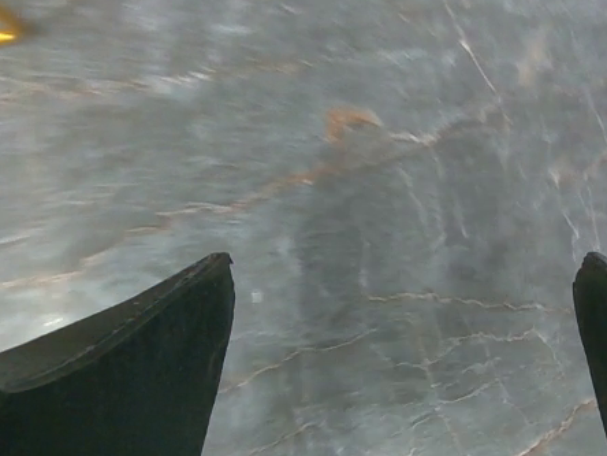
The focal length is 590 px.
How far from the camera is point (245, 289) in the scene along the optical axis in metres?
0.205

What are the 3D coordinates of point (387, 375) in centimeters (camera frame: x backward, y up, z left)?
(-20.1, -5.0, -2.9)

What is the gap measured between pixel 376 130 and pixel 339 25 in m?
0.041

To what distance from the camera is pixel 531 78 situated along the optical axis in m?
0.210

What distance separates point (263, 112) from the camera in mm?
210

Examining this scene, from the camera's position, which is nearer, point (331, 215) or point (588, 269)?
point (588, 269)

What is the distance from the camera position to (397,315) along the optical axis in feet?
0.665

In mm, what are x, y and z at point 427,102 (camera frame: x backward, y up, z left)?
(-210, 46, -45)

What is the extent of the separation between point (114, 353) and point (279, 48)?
144mm

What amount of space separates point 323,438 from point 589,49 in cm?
17.3

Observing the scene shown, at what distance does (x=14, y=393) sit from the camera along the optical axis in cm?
7.5

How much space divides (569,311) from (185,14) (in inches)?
6.80

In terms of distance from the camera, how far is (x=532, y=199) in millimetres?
205

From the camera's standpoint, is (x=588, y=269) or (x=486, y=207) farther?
(x=486, y=207)

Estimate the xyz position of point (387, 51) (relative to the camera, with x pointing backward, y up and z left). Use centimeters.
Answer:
(-21.2, 6.5, -3.1)

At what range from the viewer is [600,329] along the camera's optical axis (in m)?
0.121

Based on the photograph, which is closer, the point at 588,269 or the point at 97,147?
the point at 588,269

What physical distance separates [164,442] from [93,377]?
31 millimetres

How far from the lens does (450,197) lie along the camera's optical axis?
20.6 centimetres

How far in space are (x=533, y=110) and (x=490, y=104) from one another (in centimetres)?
1.7

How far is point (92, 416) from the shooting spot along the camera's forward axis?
91mm
